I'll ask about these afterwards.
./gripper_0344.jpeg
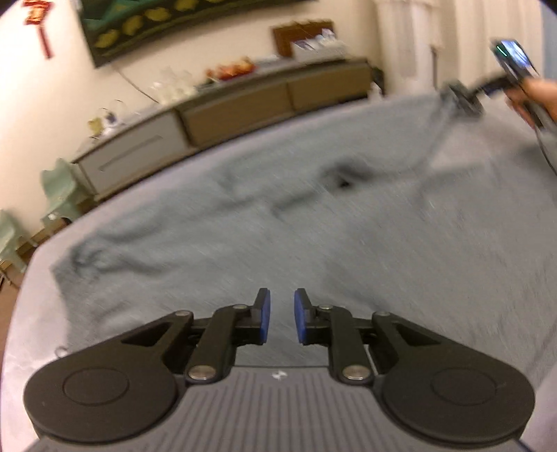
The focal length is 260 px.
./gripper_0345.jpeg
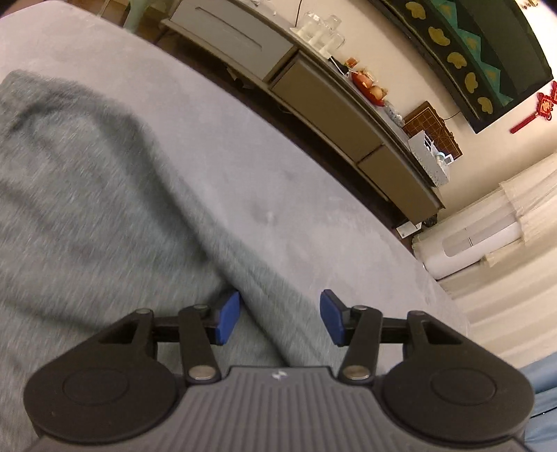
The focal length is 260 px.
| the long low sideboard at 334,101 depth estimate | 1.00 m. |
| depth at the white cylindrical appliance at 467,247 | 1.35 m. |
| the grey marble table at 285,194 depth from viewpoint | 0.27 m. |
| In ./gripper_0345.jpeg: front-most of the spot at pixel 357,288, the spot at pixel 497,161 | The spot at pixel 357,288. |
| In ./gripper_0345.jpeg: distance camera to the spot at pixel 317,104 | 1.03 m. |
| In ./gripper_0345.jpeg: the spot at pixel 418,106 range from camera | 1.21 m. |
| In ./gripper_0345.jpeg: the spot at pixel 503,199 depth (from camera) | 1.16 m. |
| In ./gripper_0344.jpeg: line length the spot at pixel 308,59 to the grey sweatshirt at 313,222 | 1.28 m. |
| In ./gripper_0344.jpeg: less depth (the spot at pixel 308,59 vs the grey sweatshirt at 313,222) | The grey sweatshirt at 313,222. |
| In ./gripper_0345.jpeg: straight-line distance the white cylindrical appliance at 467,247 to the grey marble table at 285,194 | 1.60 m. |
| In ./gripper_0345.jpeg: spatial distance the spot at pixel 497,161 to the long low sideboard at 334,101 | 1.27 m. |
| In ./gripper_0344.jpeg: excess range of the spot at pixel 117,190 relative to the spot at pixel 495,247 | 1.01 m. |
